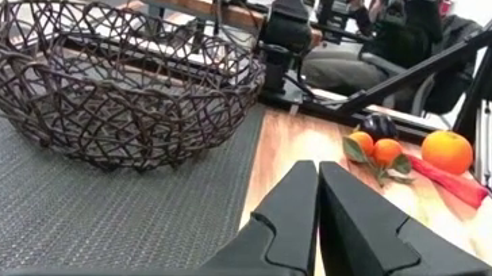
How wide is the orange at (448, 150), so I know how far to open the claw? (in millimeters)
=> 77 millimeters.
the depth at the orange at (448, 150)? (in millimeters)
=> 664 millimeters.
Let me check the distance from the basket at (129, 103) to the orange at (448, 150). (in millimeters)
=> 483 millimeters.
